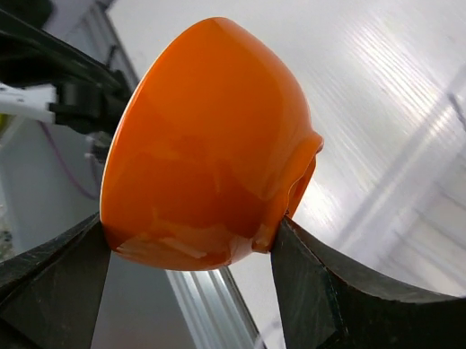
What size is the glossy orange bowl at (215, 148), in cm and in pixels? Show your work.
True size ≈ 9.3 cm
Edges: (161, 267), (263, 45)
Size in the image = √((263 − 161)² + (267 − 45)²) = 244 px
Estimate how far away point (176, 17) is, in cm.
59.6
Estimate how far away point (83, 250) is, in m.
0.112
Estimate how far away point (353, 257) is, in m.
0.385
